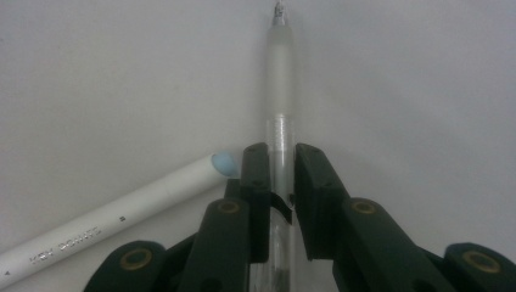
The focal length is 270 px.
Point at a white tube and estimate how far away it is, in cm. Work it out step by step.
Position in the image: (37, 253)
Opposite edges: (107, 204), (119, 230)
Apparent size = sqrt((119 - 107)**2 + (230 - 204)**2) = 29 px
Actual size ~ 1.2 cm
Distance = focal length * actual size / apparent size = 270 * 1.2 / 29 = 11.2 cm
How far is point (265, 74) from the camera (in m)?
0.119
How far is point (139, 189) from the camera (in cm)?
11.2
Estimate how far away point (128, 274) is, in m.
0.050
